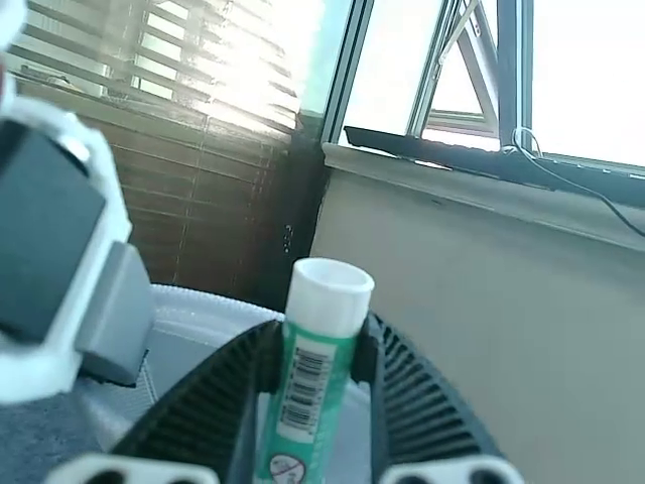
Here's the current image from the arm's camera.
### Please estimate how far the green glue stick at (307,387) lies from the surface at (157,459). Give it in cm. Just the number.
5.0

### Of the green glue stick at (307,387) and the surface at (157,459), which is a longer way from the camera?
green glue stick at (307,387)

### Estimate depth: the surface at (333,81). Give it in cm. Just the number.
62.2

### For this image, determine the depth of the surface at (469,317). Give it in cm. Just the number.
47.1

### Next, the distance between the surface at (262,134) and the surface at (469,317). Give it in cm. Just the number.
34.3

